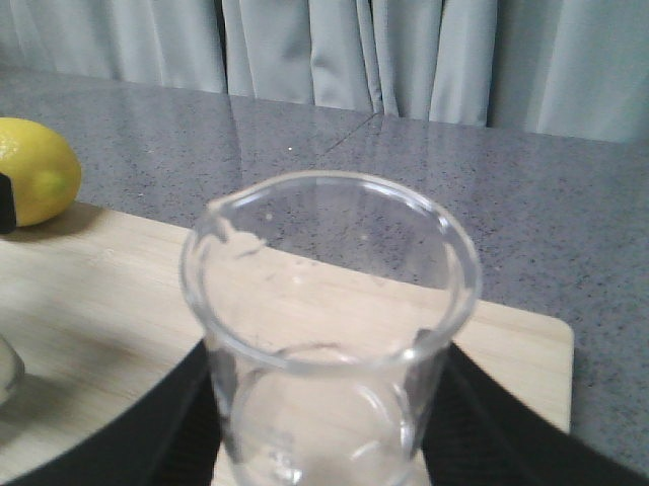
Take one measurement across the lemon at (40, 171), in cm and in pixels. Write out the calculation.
Physical span ≈ 5.5 cm
Edge pixels: (40, 125), (40, 221)
Apparent span = 221 - 125 = 96 px
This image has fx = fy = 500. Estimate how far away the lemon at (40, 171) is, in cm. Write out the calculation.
Depth = focal length · physical span / apparent span = 500 · 5.5 / 96 = 28.6 cm
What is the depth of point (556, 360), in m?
0.205
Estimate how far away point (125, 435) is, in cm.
7.3
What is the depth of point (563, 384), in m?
0.194
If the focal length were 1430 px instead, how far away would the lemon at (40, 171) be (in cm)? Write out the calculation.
Depth = focal length · physical span / apparent span = 1430 · 5.5 / 96 = 81.9 cm
